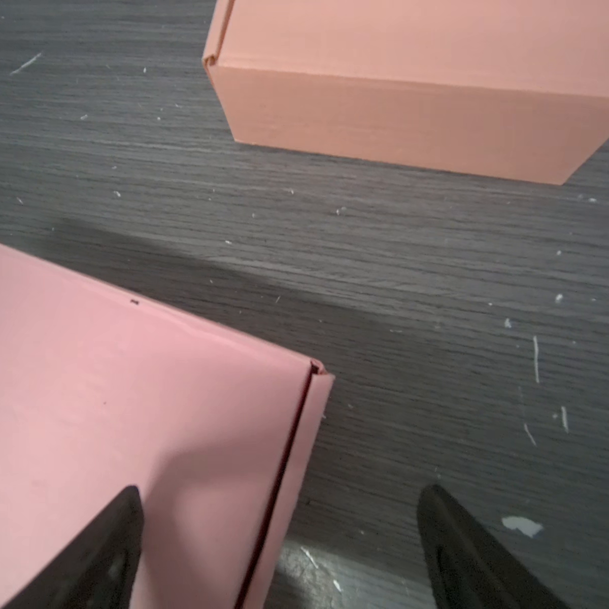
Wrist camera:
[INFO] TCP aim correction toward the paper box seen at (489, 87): 7 cm to the right / 10 cm up
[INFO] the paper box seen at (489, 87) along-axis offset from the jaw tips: 7 cm
